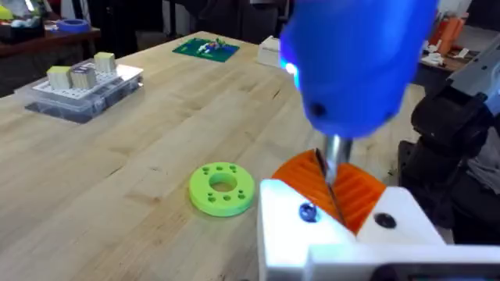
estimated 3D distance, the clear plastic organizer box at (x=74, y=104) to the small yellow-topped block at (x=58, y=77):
6 cm
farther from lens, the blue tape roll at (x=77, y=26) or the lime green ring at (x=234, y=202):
the blue tape roll
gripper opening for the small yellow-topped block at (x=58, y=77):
4 cm
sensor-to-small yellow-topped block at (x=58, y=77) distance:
49 cm
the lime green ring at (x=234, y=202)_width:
8 cm
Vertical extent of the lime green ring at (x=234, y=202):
2 cm
